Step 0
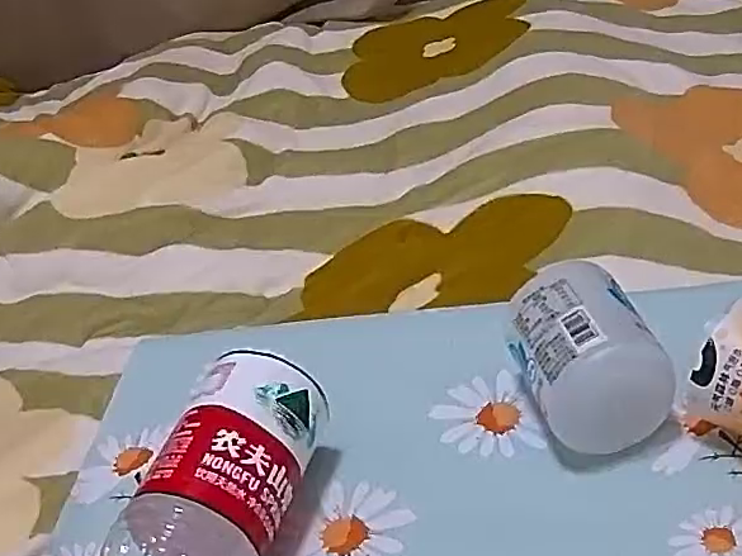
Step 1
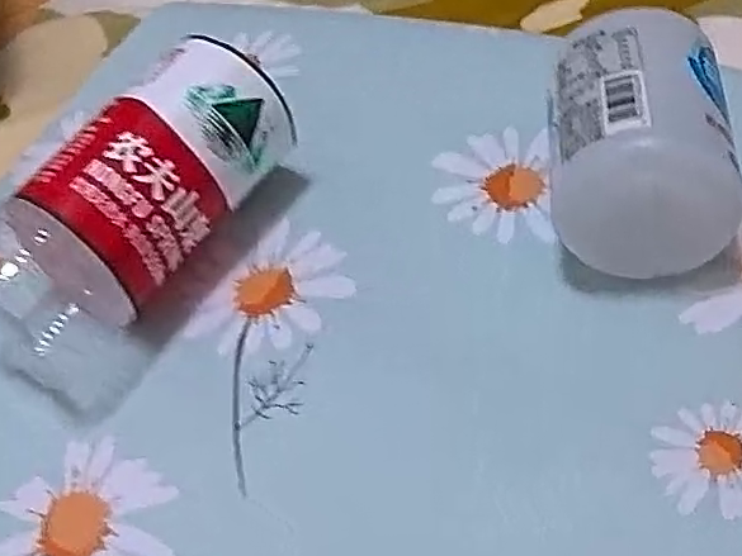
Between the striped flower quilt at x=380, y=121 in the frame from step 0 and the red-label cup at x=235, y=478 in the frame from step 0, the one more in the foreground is the red-label cup.
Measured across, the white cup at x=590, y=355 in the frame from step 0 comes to 2.3 inches.
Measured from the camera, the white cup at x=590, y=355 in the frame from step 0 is 15.9 inches away.
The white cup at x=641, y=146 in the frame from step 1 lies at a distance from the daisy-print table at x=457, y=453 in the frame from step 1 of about 4.2 inches.
